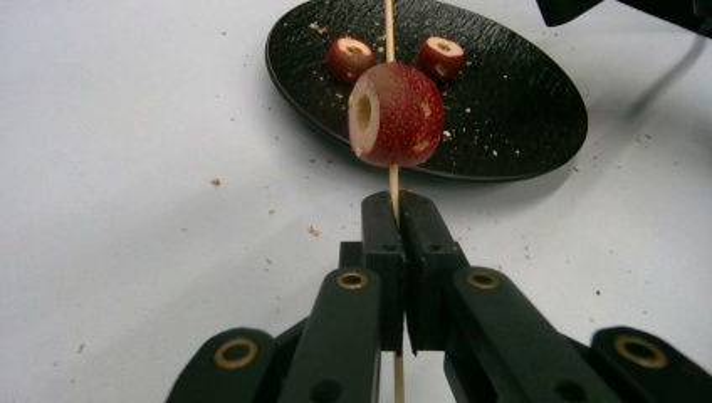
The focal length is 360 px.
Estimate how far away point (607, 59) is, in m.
0.345
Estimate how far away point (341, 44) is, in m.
0.222
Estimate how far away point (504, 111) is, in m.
0.237
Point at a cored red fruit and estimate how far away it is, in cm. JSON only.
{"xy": [397, 111], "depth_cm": 8.1}
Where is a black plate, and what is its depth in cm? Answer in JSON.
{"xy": [514, 109], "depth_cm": 23.9}
